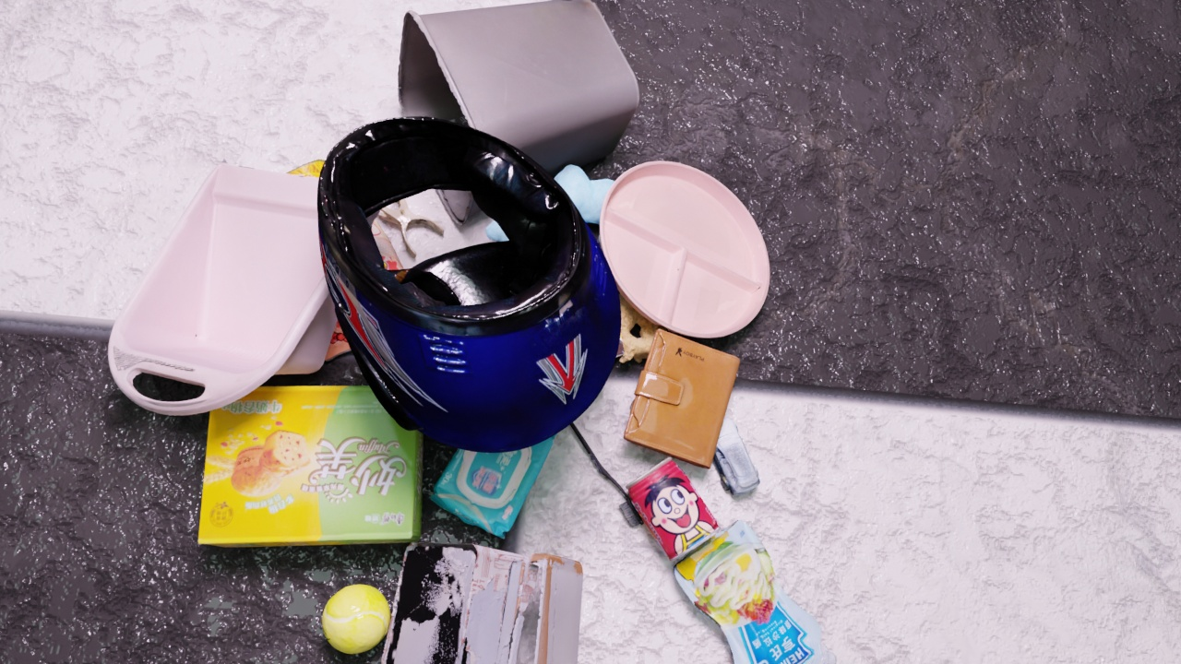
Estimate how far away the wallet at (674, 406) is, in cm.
94.3
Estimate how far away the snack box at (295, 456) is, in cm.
86.5
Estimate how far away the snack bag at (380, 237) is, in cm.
95.5
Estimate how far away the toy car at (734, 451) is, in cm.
95.8
